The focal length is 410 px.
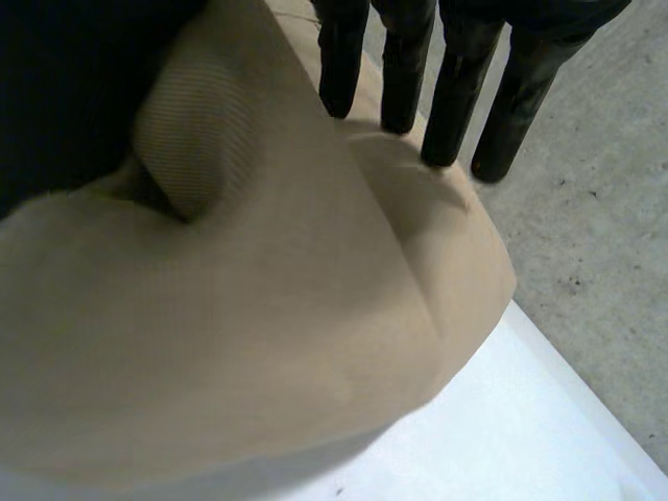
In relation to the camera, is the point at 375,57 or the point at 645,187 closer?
the point at 645,187

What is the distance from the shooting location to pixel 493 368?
0.28m

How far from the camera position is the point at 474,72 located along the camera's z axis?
12.0cm

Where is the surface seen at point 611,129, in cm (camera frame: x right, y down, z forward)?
(36.1, -15.1, 52.4)

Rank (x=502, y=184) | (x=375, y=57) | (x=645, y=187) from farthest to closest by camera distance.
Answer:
(x=375, y=57) > (x=502, y=184) > (x=645, y=187)

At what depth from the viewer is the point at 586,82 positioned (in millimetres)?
541

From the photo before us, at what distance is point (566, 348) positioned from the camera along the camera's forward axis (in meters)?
0.54

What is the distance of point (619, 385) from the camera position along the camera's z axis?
50.8 cm

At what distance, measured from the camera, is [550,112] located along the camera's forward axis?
56.2 cm

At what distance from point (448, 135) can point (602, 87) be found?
0.53 meters

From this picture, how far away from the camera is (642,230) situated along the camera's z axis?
0.50 m

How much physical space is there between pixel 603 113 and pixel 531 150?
9.4cm

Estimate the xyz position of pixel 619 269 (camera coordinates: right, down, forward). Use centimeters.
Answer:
(36.5, 2.9, 51.4)

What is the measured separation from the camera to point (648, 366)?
49.4 centimetres

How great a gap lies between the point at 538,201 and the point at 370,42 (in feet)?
1.29

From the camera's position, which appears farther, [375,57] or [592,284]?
[375,57]

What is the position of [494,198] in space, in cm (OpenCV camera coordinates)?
(23.8, -7.0, 59.7)

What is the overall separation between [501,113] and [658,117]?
53.2 centimetres

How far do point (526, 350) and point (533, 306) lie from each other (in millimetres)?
185

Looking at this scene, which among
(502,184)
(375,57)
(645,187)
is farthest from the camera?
(375,57)

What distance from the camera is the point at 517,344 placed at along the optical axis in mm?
388

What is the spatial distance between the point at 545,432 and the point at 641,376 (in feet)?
1.08

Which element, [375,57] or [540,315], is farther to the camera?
[375,57]
